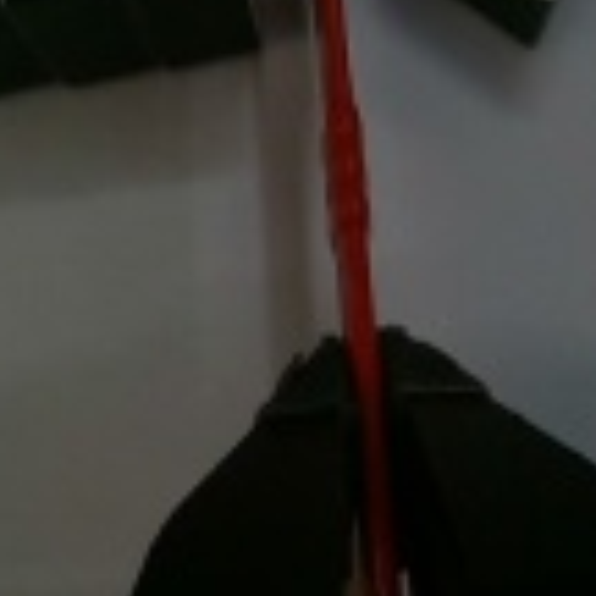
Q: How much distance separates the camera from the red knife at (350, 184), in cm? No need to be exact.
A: 13 centimetres.
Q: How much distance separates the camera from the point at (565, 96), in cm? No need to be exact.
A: 19 centimetres.
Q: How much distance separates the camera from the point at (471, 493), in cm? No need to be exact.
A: 9 centimetres.
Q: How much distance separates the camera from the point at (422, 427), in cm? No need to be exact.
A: 10 centimetres.
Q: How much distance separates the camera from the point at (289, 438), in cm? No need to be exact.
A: 10 centimetres.
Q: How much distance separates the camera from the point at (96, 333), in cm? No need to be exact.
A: 19 centimetres.
